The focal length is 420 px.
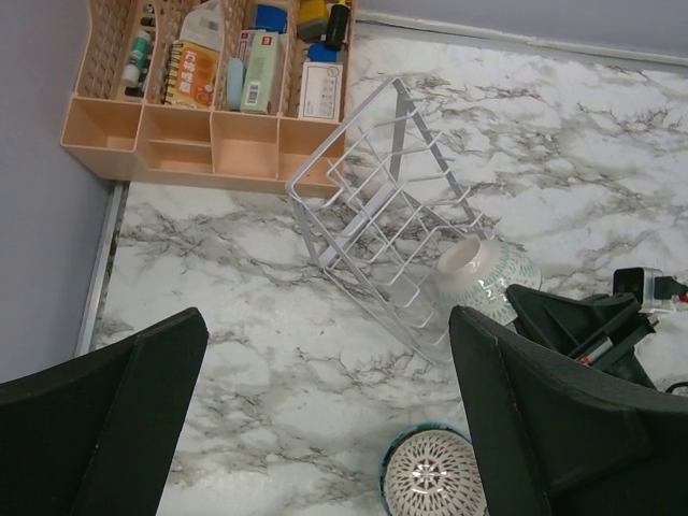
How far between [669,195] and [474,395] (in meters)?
0.684

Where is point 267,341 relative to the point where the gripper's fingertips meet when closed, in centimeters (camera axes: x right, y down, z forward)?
(-9.4, 7.8, 37.7)

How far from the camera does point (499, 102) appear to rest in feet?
2.086

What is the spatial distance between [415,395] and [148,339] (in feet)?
1.509

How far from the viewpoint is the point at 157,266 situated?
536mm

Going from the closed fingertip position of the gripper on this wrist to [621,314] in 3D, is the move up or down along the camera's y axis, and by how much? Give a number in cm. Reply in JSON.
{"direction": "down", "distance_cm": 2.8}

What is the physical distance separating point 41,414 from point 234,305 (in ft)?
1.543

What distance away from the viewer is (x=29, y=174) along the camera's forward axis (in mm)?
430

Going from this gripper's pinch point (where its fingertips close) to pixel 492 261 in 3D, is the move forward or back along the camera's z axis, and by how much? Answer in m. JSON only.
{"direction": "forward", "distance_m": 0.253}

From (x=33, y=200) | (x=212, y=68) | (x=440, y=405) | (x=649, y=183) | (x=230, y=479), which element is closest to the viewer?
(x=33, y=200)

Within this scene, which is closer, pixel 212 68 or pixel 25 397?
pixel 25 397

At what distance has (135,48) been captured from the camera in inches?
22.69

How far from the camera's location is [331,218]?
1.867ft

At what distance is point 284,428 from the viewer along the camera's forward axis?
1.654ft

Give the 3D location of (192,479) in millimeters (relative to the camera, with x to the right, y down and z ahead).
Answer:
(-179, 250, 483)

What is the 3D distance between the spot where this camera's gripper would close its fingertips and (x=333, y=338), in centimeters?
39.2

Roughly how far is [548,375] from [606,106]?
0.726 meters

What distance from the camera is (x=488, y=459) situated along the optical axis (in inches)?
4.37

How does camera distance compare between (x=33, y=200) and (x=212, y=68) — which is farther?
(x=212, y=68)

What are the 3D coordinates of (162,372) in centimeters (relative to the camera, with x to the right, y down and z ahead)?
(-5.1, 3.0, 11.6)

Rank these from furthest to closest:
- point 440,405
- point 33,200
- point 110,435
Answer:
1. point 440,405
2. point 33,200
3. point 110,435

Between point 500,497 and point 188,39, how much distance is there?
65.0 cm

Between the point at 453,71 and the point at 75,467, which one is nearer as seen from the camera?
the point at 75,467

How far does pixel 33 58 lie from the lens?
42.3cm

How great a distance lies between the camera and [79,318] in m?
0.533

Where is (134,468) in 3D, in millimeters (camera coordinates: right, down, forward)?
(-52, 50, 101)

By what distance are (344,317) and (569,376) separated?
18.26 inches
